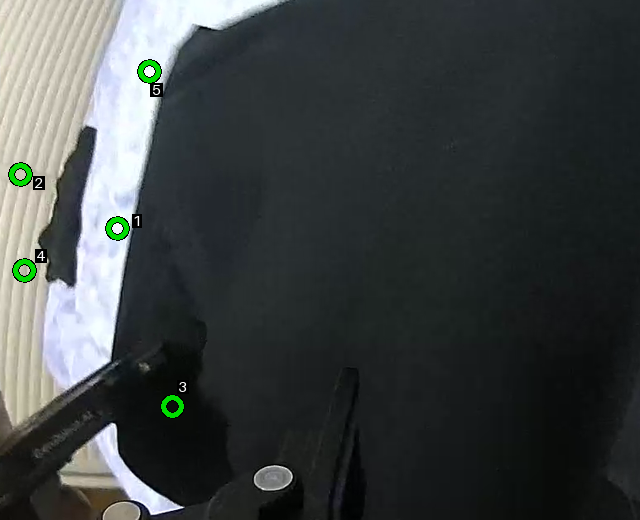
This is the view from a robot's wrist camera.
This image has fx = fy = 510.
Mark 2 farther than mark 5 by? Roughly 84.1 cm.
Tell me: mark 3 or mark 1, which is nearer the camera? Mark 3 is in front.
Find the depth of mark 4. 147.8 cm, roughly.
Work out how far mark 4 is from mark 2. About 30.6 cm, straight-line.
